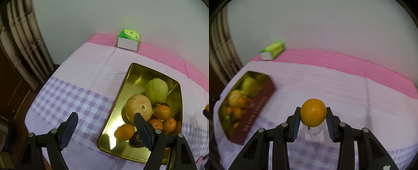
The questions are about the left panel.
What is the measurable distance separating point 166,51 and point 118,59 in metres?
0.328

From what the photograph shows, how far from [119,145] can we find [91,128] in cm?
7.4

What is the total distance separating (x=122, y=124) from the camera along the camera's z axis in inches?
6.42

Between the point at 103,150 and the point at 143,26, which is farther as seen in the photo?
the point at 143,26

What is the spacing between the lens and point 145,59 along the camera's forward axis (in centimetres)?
33.1

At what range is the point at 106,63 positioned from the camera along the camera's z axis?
0.306m

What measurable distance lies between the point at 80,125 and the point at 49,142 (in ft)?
0.458

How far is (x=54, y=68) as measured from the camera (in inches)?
38.91

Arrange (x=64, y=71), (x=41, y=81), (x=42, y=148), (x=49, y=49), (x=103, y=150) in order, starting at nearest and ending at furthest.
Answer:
(x=103, y=150) < (x=42, y=148) < (x=64, y=71) < (x=49, y=49) < (x=41, y=81)

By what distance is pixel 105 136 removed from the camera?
6.61 inches

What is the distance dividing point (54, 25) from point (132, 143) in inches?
34.28

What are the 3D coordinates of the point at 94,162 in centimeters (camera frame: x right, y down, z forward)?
(-2.4, 16.7, 13.2)

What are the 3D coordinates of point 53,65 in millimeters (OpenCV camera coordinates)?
(-661, -258, 975)

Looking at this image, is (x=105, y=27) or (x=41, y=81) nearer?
(x=105, y=27)

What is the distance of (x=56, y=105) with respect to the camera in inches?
8.36

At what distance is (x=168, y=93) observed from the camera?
23.1 cm

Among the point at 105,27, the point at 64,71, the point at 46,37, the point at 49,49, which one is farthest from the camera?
the point at 49,49

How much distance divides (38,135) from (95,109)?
0.156 m

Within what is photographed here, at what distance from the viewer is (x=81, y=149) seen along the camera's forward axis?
0.490 ft

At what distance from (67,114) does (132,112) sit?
15.8 centimetres

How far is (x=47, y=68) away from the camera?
915 mm

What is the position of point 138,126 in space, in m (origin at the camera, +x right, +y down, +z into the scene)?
(0.042, 0.050, 0.092)
